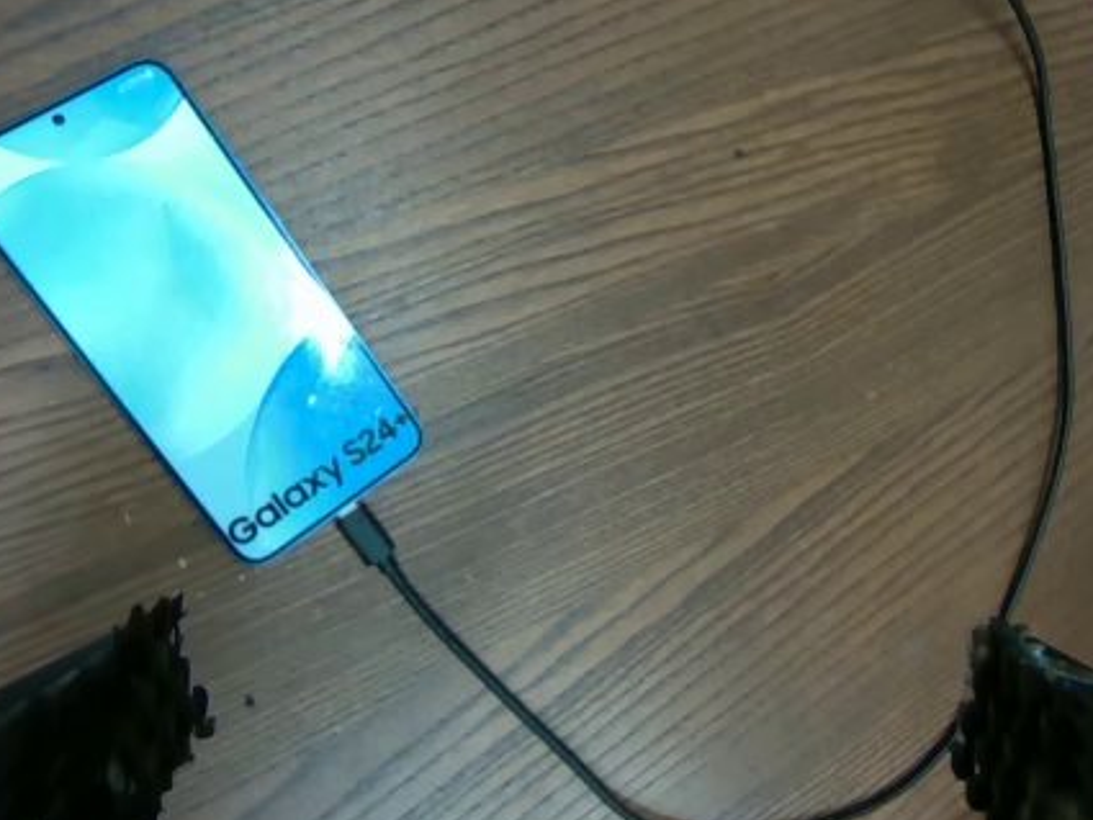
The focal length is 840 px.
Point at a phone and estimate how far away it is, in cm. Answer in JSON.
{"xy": [106, 191], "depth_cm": 26.4}
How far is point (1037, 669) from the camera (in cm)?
8.6
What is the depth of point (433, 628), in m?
0.306
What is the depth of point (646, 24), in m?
0.338
